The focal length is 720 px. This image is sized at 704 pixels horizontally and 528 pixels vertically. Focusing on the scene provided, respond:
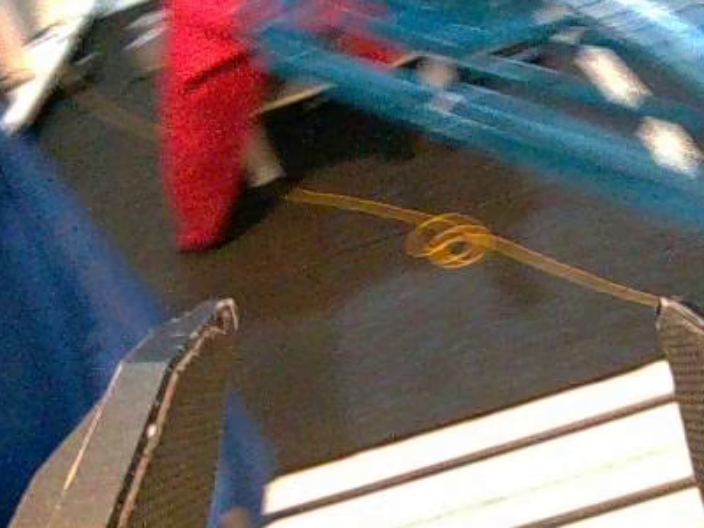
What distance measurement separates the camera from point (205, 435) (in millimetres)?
95

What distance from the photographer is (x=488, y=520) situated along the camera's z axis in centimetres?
93.7

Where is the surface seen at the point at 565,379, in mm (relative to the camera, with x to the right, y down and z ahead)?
(307, 166, 1030)

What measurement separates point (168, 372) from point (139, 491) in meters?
0.016

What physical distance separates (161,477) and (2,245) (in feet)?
1.333

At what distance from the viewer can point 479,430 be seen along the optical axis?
102.3 cm

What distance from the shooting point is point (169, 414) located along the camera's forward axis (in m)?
0.085

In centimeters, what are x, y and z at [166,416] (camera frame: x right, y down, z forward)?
(-2.1, 1.7, 8.4)

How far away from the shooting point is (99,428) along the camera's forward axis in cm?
8.2

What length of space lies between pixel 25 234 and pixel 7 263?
0.020m

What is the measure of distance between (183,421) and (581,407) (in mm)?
987

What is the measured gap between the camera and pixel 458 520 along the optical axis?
94.8 centimetres

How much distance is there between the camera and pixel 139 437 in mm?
80

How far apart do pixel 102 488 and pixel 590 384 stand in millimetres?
1018

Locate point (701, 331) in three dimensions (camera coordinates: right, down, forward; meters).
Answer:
(0.048, 0.009, 0.097)

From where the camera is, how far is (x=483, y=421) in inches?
40.61

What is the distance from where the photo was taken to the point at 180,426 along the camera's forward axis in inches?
3.42
